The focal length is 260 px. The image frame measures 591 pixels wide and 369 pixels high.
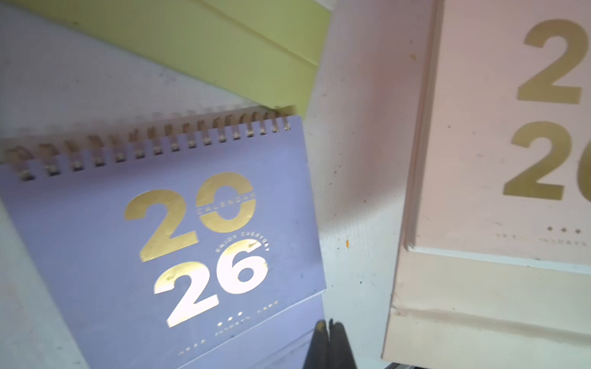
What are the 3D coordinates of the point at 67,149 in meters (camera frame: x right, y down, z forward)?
(-0.109, -0.016, 0.139)

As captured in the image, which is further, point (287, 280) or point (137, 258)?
point (287, 280)

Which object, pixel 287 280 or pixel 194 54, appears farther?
pixel 287 280

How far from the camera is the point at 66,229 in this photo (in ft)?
0.444

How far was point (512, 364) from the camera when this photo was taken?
133 mm

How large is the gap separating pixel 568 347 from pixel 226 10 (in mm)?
264

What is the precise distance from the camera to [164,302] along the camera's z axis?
6.33 inches

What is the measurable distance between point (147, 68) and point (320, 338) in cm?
14.8

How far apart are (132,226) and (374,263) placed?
205 mm

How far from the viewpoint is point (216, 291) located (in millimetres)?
173

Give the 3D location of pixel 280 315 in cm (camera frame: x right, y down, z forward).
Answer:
(-1.1, 9.6, 20.0)

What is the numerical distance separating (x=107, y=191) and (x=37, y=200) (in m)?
0.025

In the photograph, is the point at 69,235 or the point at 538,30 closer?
the point at 538,30

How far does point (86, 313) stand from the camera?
0.145 metres

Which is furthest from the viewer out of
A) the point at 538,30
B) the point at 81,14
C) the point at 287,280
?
the point at 287,280

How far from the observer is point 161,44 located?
0.147m

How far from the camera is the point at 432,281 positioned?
0.139m

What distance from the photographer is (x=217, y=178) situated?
161 millimetres

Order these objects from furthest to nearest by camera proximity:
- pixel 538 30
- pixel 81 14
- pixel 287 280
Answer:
pixel 287 280 > pixel 81 14 > pixel 538 30

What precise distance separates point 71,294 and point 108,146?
0.072 meters

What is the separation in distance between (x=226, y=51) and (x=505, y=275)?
0.199m

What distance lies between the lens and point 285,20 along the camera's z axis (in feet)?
0.563

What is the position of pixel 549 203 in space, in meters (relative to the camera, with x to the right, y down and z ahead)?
(0.123, 0.009, 0.111)
